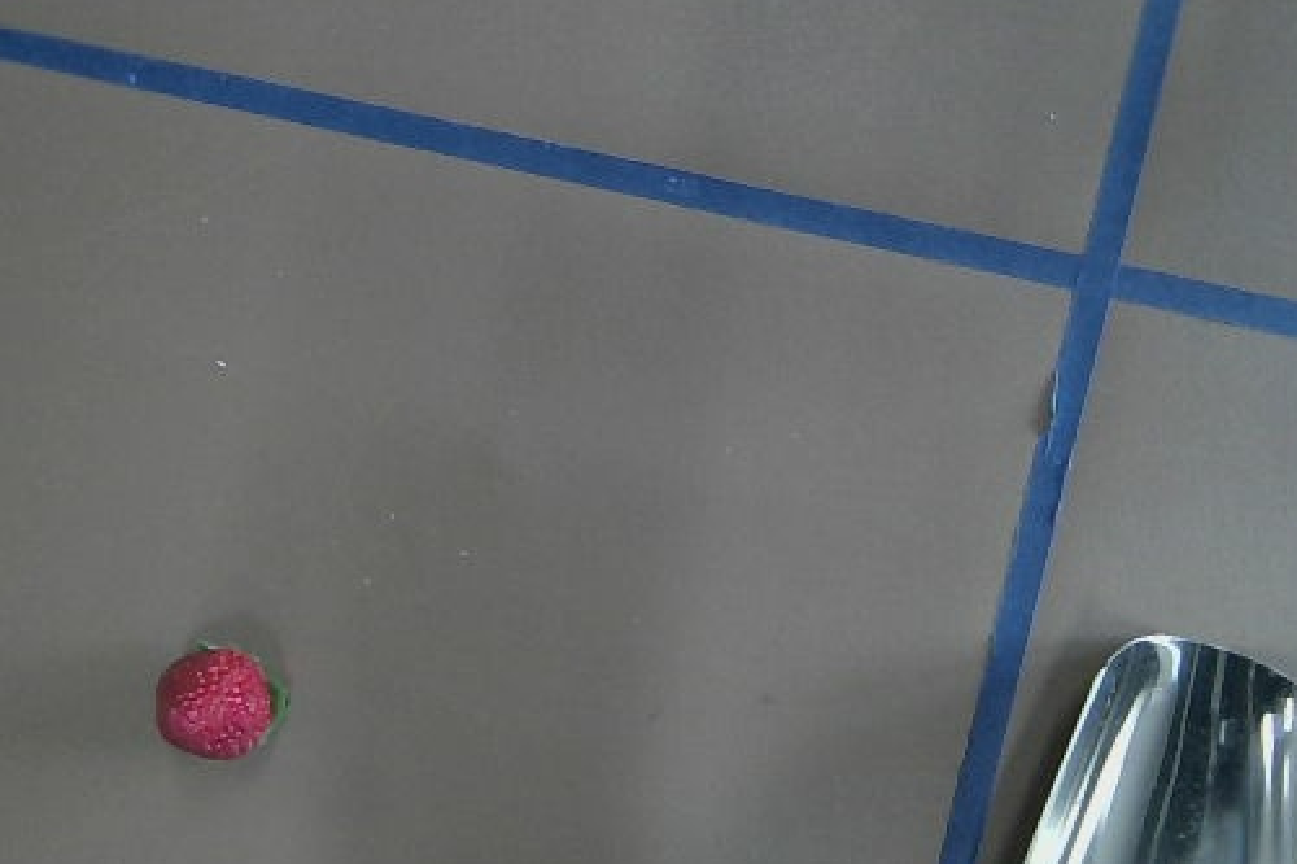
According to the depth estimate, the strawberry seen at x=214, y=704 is 0.33 meters from the camera.
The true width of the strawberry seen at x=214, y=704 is 0.03 meters.
